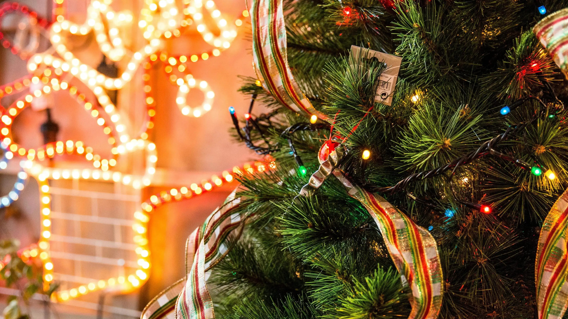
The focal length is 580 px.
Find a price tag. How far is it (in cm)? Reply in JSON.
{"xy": [385, 75], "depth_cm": 59.7}
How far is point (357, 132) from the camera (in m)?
0.612
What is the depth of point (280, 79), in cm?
64.7
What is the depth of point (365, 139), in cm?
61.4
